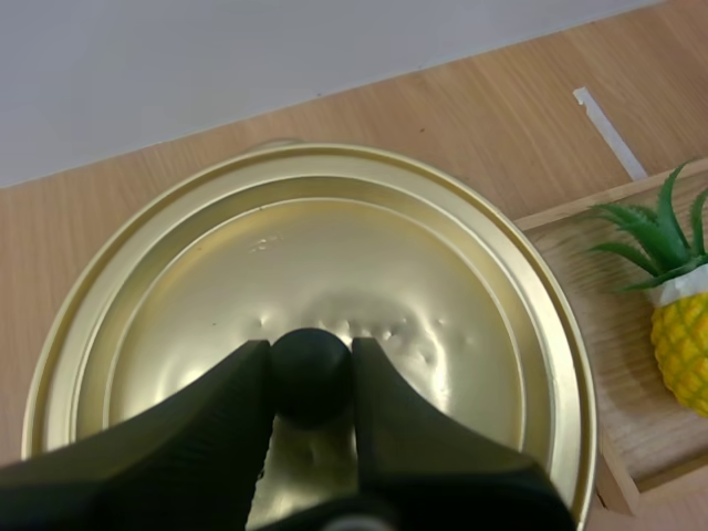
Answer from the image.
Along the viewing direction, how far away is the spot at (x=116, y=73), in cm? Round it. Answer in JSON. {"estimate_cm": 26}
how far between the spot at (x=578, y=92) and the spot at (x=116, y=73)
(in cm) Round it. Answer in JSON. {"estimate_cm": 32}
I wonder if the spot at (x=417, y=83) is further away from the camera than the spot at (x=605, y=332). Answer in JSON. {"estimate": true}
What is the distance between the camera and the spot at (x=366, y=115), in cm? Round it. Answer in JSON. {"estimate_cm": 32}
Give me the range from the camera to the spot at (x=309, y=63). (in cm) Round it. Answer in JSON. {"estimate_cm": 30}
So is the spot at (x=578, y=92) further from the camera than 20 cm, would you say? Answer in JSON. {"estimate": true}
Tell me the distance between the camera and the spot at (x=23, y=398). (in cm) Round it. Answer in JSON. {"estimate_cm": 24}
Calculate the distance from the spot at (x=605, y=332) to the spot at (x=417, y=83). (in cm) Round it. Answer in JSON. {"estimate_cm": 22}
